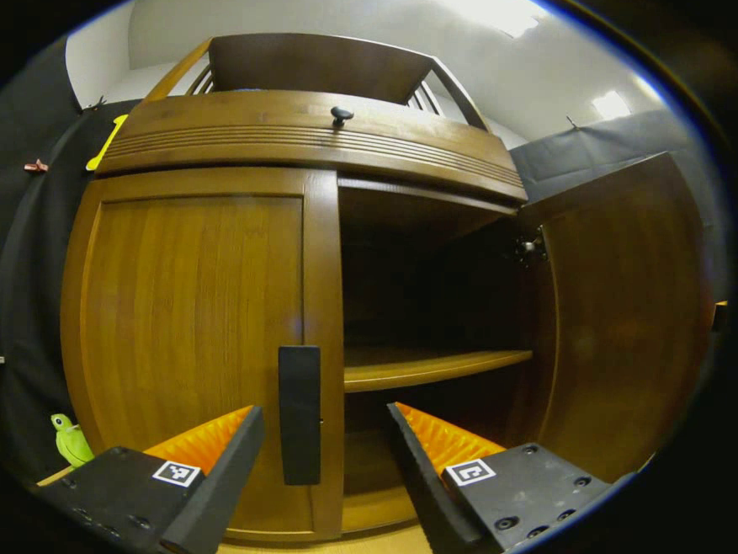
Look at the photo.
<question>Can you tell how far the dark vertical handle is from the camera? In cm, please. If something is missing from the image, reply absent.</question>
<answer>18</answer>
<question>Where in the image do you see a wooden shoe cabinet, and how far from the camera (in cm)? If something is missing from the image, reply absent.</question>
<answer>(x=307, y=135), 26 centimetres</answer>
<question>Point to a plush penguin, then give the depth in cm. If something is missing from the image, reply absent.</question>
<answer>absent</answer>
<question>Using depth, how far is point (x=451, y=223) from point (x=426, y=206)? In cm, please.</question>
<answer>9</answer>
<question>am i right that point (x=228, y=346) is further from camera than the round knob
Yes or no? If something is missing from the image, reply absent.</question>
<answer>No</answer>
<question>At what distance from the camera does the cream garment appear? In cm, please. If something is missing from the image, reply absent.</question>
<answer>absent</answer>
